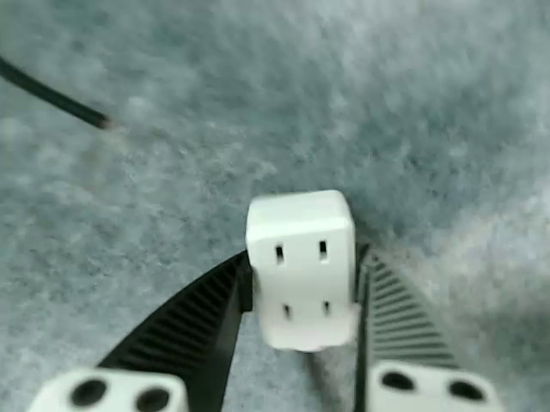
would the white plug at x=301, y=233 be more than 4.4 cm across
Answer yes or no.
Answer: no
